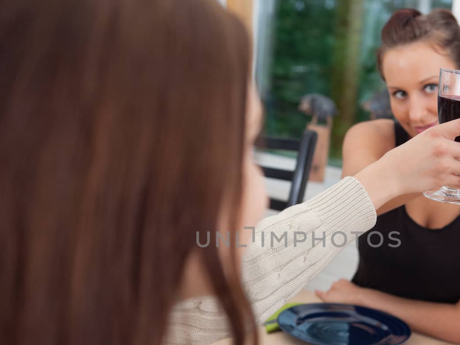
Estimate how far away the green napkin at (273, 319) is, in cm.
145.9
